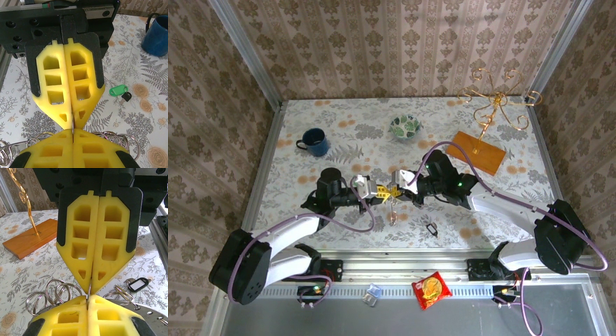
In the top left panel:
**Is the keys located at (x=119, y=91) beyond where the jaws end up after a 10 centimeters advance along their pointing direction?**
Yep.

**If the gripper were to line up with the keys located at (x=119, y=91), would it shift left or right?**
right

